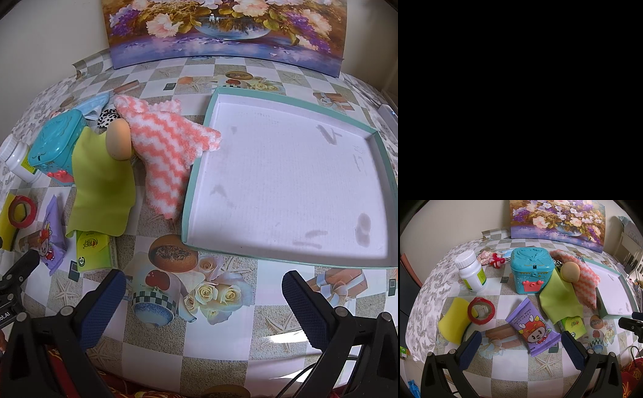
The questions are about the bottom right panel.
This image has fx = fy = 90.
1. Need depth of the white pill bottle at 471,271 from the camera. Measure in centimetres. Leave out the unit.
17.3
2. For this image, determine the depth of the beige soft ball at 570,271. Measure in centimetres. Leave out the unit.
18.5
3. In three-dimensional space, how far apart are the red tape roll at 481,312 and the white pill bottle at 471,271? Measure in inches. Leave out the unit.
3.7
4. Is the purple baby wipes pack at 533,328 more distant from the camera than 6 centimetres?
yes
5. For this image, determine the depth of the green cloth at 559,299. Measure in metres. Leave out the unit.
0.199
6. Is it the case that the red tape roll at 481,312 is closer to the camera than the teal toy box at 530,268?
no
